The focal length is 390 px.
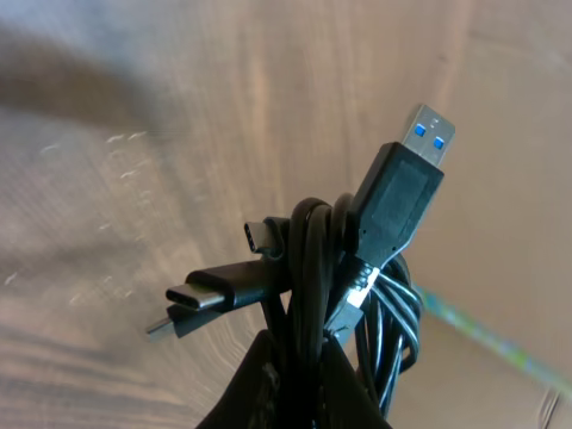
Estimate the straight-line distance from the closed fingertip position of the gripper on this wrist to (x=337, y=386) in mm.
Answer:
30

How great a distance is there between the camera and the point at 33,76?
13.8 centimetres

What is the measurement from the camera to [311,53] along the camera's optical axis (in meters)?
0.254

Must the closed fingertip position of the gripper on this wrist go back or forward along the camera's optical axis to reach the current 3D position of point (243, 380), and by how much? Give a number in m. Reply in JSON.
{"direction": "back", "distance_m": 0.027}

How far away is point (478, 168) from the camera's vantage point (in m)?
0.635

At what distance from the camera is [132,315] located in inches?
9.50

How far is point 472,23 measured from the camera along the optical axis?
48.2 cm

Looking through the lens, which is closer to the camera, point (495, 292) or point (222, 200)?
point (222, 200)

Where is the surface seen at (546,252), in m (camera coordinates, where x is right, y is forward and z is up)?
(0.461, 0.659, -0.066)

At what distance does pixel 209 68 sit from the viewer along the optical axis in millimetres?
195

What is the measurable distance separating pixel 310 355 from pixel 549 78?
1.805 feet

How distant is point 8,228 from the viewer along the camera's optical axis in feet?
0.515

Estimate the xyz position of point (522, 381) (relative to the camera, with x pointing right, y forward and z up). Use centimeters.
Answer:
(58.3, 91.9, -41.3)

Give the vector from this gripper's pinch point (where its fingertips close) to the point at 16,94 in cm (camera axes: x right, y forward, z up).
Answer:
(-9.6, 4.1, 7.5)

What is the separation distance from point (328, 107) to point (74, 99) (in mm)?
195

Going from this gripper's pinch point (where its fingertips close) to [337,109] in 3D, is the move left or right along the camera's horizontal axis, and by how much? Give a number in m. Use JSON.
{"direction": "right", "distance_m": 0.039}

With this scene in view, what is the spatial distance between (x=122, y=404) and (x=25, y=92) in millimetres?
229

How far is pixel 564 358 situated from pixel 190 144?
38.29 inches

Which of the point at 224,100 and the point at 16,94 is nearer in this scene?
the point at 16,94

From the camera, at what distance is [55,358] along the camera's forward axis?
0.686 feet

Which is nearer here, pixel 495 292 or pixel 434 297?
pixel 495 292

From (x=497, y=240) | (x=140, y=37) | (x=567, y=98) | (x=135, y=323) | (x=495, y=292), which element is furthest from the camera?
(x=495, y=292)

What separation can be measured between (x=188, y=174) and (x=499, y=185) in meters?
0.583

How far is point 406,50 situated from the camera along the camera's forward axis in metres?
0.370

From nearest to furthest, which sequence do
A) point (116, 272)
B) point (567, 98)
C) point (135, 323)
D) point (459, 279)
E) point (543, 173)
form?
point (116, 272)
point (135, 323)
point (567, 98)
point (543, 173)
point (459, 279)

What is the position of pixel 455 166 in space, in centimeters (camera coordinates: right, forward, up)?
(29.7, 66.4, 8.4)

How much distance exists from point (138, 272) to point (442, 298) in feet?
3.028
